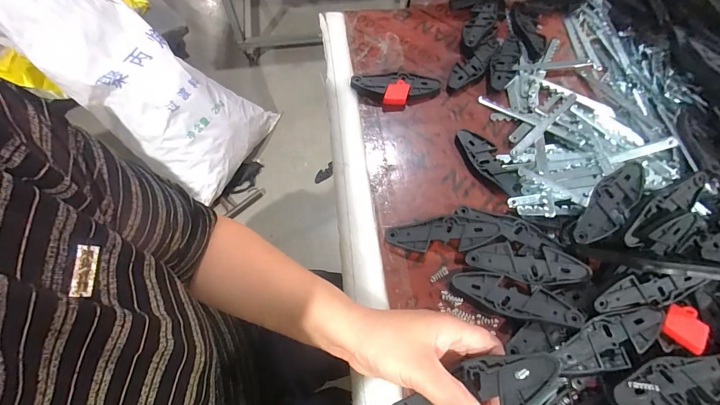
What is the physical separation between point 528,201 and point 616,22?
1.234 ft

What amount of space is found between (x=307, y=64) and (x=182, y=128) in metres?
0.68

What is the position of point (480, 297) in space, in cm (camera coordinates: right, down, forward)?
(12.5, 9.9, 35.5)

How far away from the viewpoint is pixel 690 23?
0.49 m

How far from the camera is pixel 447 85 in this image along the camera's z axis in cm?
48.8

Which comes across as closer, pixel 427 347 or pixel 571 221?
pixel 427 347

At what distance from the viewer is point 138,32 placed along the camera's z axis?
0.97 meters

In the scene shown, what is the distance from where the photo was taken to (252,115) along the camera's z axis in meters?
1.18

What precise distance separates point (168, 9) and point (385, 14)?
1.33m

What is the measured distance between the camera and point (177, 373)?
0.22 meters

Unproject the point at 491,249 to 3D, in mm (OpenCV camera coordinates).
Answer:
(143, 51, 370)

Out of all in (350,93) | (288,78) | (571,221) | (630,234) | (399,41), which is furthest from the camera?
(288,78)

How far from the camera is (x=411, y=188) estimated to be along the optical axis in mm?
422

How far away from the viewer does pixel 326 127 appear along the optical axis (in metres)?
1.31

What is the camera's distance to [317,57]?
1.51m

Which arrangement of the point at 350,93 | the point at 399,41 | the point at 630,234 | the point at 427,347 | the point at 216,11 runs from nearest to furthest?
1. the point at 427,347
2. the point at 630,234
3. the point at 350,93
4. the point at 399,41
5. the point at 216,11

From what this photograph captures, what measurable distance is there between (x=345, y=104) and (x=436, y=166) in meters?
0.15

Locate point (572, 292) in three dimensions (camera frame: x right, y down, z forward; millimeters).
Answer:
(225, 95, 362)

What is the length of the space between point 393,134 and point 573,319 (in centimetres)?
29.1

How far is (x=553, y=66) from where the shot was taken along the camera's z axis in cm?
51.2

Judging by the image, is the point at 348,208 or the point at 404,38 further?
the point at 404,38

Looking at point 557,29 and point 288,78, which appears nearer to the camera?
point 557,29

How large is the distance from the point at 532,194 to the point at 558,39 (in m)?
0.31
